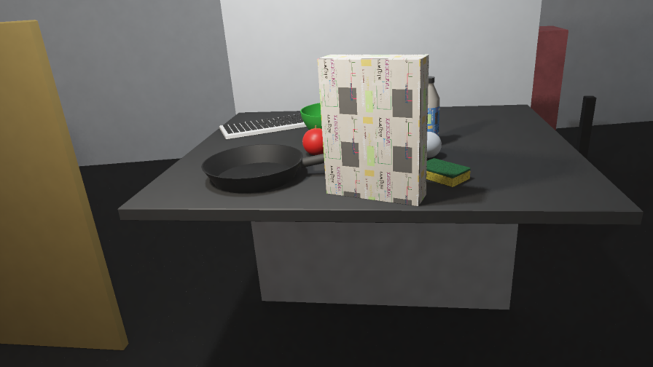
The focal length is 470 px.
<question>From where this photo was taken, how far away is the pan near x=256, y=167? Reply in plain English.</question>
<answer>Looks like 1.184 metres.</answer>
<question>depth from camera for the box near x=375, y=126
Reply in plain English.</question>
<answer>That's 0.902 metres.</answer>
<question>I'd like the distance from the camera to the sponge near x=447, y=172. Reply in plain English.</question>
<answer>Its depth is about 1.007 metres.</answer>
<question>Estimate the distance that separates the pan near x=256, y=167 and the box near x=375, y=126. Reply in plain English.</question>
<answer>About 0.398 metres, straight-line.</answer>
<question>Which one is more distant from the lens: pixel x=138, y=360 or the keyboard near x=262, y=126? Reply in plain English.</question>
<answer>Pixel x=138, y=360 is deeper.</answer>
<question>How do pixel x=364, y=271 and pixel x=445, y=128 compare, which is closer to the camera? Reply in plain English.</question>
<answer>It looks like pixel x=445, y=128 is nearer.</answer>
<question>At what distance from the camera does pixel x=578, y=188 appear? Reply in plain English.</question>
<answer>I'd say 0.954 metres.</answer>
